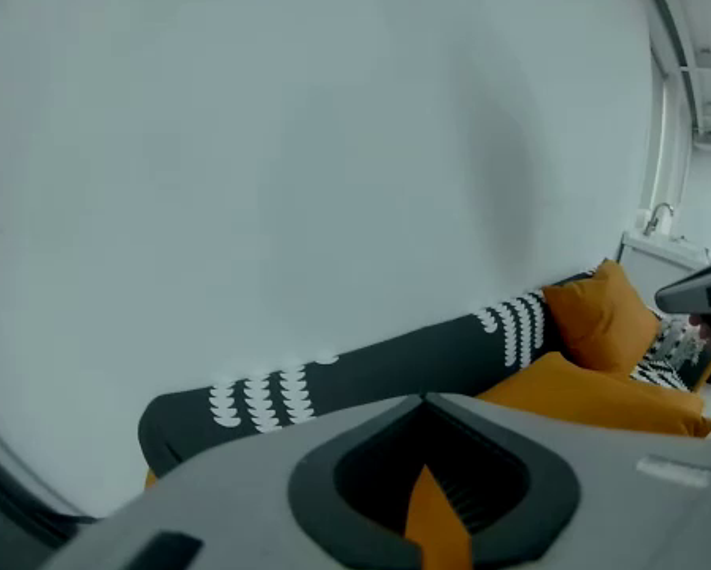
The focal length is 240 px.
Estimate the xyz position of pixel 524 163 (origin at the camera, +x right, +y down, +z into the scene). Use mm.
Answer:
(409, -312, 461)

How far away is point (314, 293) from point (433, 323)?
29.4 centimetres

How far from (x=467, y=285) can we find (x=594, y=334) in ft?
1.377

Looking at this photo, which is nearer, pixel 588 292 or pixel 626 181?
pixel 588 292

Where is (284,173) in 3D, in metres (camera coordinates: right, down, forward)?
(-0.116, -0.171, 0.360)

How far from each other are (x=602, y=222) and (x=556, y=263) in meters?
0.414

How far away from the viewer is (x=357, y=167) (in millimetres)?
383

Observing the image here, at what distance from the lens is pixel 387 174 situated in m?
0.401

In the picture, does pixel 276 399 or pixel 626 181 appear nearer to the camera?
pixel 276 399

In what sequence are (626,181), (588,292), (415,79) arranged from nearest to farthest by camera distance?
(415,79), (588,292), (626,181)

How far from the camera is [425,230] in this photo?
0.462 meters

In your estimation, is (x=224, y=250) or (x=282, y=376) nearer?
(x=224, y=250)

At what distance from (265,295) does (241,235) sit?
0.108m

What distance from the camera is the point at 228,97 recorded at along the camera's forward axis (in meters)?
0.294

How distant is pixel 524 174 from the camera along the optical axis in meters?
0.474

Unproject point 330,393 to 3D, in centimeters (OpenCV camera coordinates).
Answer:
(-5.4, 20.7, 44.8)

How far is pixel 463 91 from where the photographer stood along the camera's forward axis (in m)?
0.361

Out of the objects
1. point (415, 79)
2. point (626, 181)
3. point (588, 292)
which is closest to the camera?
point (415, 79)

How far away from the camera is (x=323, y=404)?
17.32 inches

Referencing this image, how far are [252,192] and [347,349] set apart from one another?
0.344 meters

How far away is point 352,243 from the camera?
43.2 centimetres

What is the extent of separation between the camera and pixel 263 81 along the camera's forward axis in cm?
29.6

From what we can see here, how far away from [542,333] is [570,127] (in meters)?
0.661
